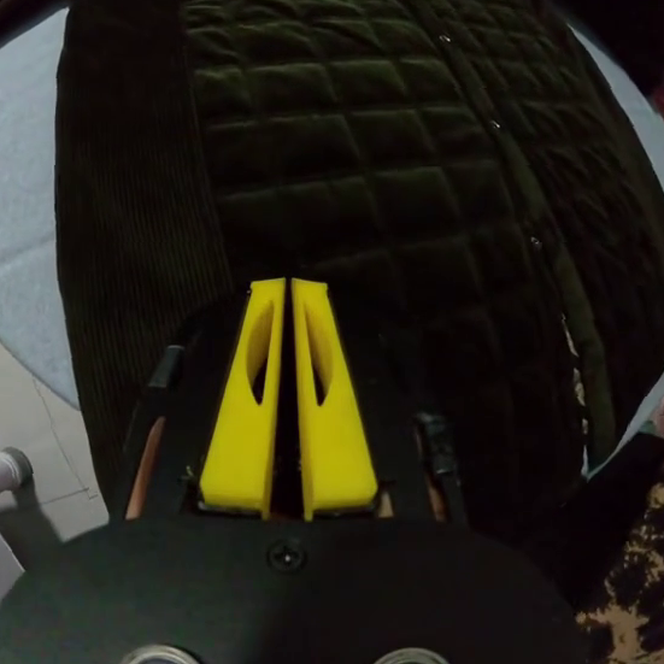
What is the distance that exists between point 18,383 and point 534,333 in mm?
1193

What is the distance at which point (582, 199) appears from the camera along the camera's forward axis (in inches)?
8.92

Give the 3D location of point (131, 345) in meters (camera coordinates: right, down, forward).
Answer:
(-0.091, 0.008, 0.139)

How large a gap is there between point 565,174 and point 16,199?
1.297 ft

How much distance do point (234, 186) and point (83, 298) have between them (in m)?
0.10

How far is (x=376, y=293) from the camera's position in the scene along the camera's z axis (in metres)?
0.17

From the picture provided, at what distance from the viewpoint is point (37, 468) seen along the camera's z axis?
28.94 inches

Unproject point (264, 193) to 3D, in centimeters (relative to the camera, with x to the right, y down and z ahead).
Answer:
(-3.4, -7.2, 16.3)

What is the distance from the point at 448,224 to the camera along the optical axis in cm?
18.8

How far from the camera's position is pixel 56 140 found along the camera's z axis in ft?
0.41

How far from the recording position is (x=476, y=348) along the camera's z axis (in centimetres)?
18.7

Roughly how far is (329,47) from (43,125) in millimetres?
201

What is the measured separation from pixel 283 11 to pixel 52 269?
0.24 metres

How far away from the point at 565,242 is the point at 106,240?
0.30 metres

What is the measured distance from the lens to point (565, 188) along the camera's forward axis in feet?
0.73

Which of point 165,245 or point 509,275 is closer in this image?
point 165,245

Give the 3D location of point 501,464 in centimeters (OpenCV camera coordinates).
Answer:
(10.4, 8.2, 18.8)

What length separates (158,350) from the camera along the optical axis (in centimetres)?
14.2

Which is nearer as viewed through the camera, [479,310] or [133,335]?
[133,335]

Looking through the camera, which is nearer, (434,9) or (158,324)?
(158,324)

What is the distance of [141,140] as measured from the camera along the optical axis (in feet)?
0.47
